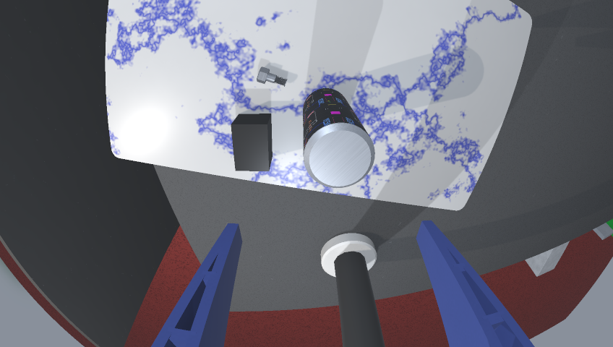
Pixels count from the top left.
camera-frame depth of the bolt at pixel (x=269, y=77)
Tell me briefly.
Approximately 27.7 cm.
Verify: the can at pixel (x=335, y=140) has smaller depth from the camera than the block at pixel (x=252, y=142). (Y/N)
Y
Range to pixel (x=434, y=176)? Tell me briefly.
35.5 cm.
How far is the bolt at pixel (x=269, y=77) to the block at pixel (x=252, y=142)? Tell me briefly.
They're about 7.3 cm apart.
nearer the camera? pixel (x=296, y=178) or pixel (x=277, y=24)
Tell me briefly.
That's pixel (x=277, y=24).
